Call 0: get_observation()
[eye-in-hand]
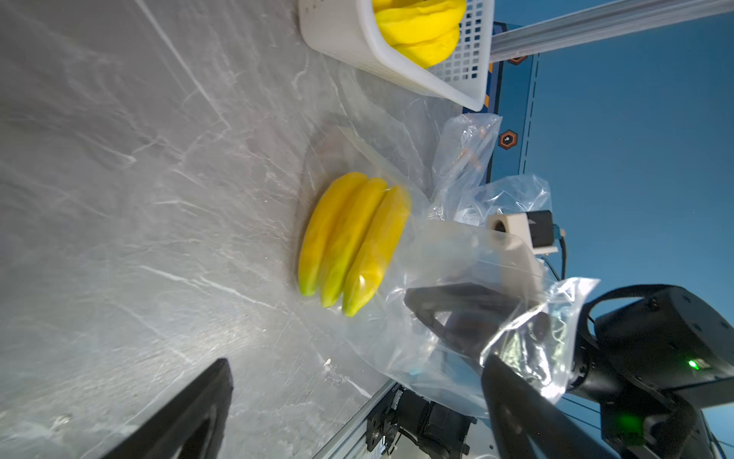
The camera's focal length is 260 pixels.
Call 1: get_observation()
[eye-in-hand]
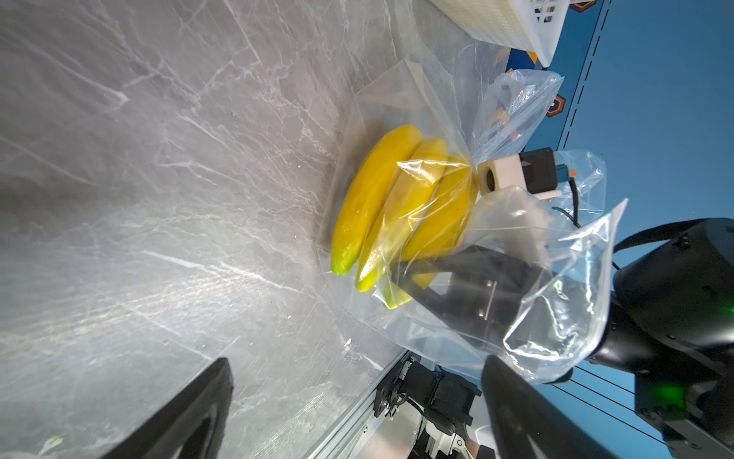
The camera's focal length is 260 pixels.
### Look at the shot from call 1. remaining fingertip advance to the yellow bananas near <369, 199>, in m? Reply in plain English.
I'd say 0.123 m.

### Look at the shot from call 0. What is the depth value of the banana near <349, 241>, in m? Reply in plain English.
I'd estimate 0.253 m.

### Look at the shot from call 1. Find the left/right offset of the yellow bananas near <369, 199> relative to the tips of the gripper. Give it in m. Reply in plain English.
Probably 0.008 m right.

